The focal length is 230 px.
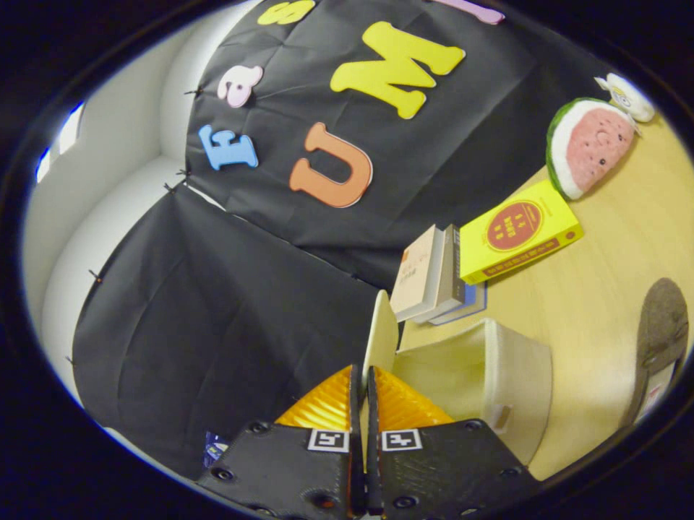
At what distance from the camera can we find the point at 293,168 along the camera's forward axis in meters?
0.905

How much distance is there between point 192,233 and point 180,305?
493mm

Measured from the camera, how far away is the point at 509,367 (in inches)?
6.35

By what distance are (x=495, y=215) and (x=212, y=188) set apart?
1.448 metres

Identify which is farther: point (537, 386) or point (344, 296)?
point (344, 296)

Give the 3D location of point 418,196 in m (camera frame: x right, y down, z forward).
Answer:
(0.249, -0.260, 0.775)

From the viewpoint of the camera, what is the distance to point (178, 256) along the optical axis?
40.17 inches

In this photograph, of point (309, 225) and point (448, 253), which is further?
point (309, 225)

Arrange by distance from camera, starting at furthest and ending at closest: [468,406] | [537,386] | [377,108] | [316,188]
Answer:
[316,188] → [377,108] → [468,406] → [537,386]

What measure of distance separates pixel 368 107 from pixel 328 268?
0.830m

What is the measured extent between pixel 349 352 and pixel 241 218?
0.992m

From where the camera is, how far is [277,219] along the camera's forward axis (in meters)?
1.126

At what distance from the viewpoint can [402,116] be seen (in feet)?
1.913

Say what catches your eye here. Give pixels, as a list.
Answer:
- desk [613,245]

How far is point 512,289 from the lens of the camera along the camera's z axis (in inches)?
14.86

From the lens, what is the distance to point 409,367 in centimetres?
32.8

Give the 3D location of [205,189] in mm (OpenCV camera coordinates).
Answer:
(-918, -514, 1225)

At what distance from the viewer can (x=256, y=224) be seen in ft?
3.912
